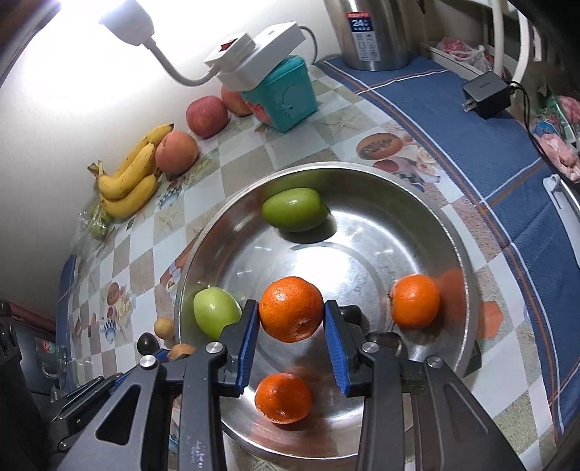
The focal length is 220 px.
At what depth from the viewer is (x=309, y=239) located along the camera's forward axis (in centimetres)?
19.1

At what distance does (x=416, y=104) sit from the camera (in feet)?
0.675

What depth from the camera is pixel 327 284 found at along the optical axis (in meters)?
0.172

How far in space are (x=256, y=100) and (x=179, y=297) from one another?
23.0 cm

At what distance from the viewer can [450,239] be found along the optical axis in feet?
0.385

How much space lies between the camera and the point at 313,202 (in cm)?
16.7

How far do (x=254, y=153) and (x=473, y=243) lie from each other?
0.261m

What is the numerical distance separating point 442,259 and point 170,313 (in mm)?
265

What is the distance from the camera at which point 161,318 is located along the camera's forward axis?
19.8cm

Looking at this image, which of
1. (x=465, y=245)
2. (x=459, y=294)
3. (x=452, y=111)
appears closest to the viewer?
(x=459, y=294)

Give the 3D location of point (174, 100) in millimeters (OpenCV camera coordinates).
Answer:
(-216, -281, 311)

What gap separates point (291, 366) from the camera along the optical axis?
0.157m

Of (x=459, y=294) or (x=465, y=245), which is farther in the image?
(x=465, y=245)

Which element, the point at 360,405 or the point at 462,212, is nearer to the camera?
the point at 360,405

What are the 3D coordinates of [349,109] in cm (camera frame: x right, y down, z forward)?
(7.8, -18.0, 23.8)

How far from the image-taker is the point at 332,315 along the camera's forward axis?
0.341ft

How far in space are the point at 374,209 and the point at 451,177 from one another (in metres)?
0.091
